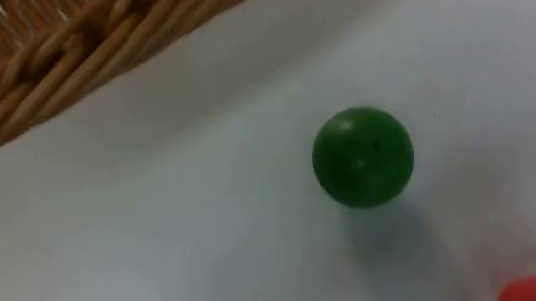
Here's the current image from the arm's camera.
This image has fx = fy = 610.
Of the basket and the green ball, the camera is closer to the green ball.
